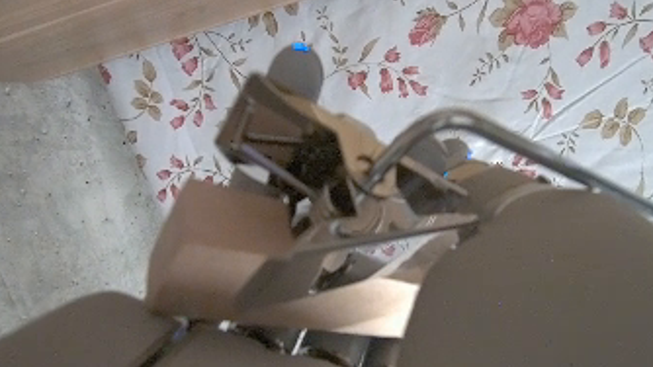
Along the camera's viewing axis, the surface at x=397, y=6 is 571mm out.
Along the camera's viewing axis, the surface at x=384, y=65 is 584mm out.
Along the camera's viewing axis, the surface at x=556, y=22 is 539mm out.
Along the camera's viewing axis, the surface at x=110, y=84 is 641mm out.
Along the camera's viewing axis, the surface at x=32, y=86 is 624mm out.
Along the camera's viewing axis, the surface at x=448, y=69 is 570mm out.
